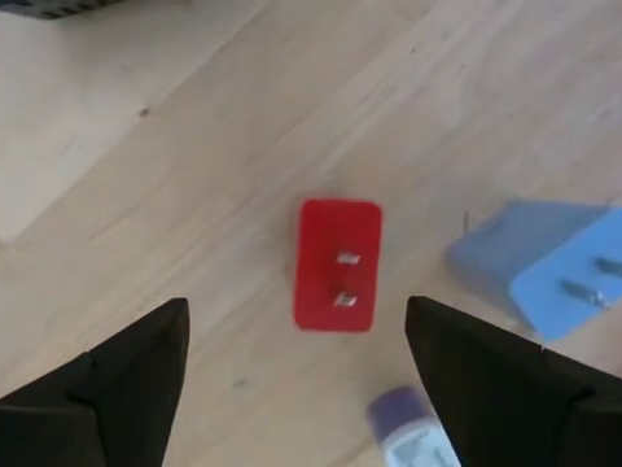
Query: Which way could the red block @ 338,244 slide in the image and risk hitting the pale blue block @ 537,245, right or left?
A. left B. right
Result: B
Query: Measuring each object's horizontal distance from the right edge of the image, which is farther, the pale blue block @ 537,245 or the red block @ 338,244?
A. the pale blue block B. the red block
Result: B
